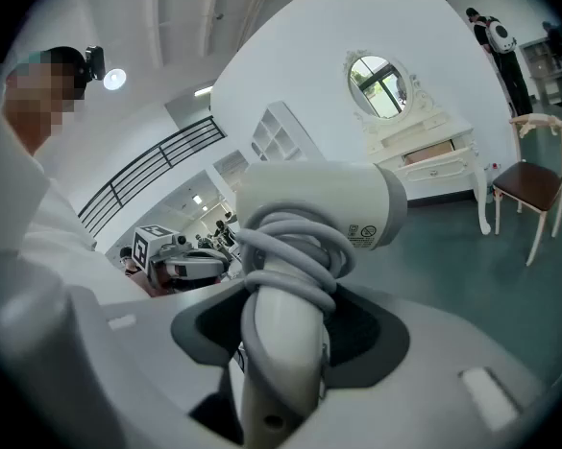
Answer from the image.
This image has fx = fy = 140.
In terms of distance to the camera, between pixel <353, 154> and pixel <172, 113> the larger belongs to pixel <172, 113>.
In terms of distance to the camera, between pixel <232, 274> and pixel <208, 205> the larger belongs to pixel <208, 205>.
In terms of distance to the camera, between pixel <358, 157> and pixel <217, 107> the larger belongs to pixel <217, 107>.
A string stretched from pixel <217, 107> to pixel <172, 113> would measure 4.8 ft.
A string stretched from pixel <358, 157> to pixel <303, 234> would measure 5.6 ft.
